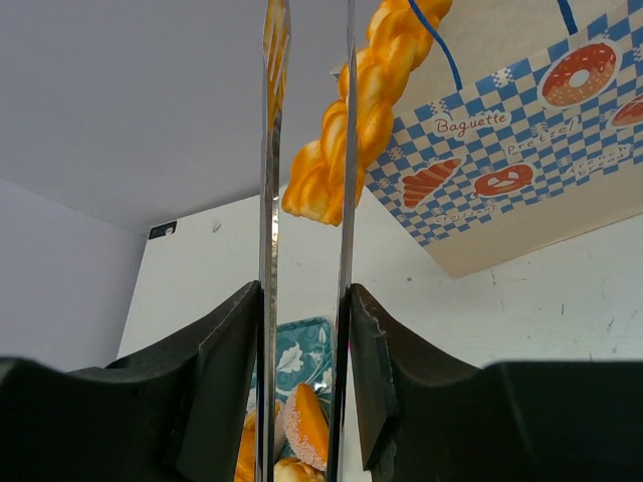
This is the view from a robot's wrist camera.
In image coordinates, the bag located at <498, 170> lies on the following side of the gripper: right.
As seen in the photo, from the sugared bun located at <295, 467> the gripper is off to the right.
Since the bag located at <498, 170> won't move, the pale golden roll located at <400, 42> must go to the right in the image to meet it.
the depth move for the pale golden roll located at <400, 42> to reach the sugared bun located at <295, 467>, relative to the camera, is farther
